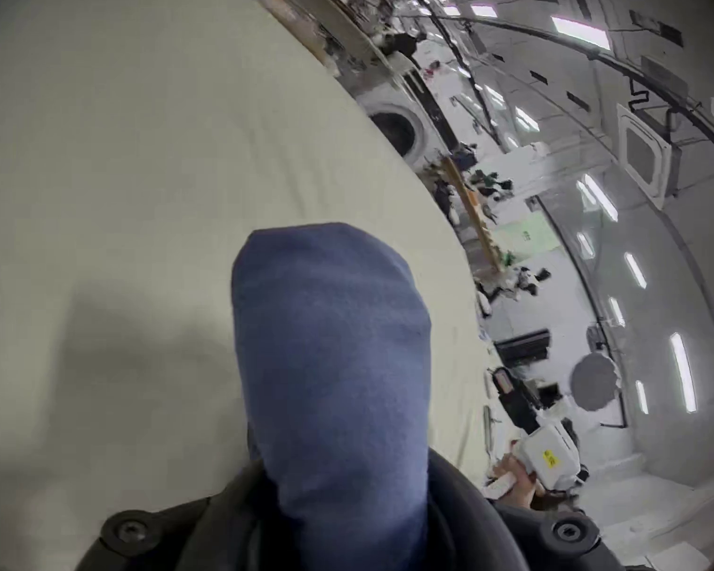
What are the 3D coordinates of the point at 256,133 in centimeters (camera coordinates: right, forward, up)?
(-11.9, 27.9, 18.7)

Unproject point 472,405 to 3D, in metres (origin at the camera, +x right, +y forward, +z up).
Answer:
(0.340, 0.680, -0.342)

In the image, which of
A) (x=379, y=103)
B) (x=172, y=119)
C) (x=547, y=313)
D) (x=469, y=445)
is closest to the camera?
(x=172, y=119)

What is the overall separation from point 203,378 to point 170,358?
2.7 centimetres

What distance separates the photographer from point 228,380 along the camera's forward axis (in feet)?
0.555

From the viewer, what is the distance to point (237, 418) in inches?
6.44

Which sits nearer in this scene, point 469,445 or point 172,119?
point 172,119

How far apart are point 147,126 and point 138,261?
0.127 meters

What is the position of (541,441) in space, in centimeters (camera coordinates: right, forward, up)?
(27.8, 28.9, -22.3)

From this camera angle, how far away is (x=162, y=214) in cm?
15.9

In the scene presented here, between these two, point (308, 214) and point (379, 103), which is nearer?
point (308, 214)

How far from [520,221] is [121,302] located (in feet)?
21.071

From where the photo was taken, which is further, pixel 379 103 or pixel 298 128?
pixel 379 103

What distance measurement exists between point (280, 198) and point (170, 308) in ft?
0.586

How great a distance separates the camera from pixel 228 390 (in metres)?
0.166

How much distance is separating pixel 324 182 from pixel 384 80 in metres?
1.224

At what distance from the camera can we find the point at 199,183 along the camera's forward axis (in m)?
0.194

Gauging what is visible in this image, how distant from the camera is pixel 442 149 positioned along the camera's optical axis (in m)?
1.466

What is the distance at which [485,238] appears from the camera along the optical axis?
2.116 m

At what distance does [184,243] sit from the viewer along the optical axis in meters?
0.171

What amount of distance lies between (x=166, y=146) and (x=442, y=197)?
4.773m

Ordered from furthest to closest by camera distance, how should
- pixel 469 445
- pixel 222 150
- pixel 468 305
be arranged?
pixel 468 305 > pixel 469 445 > pixel 222 150

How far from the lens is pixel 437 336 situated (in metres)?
0.587
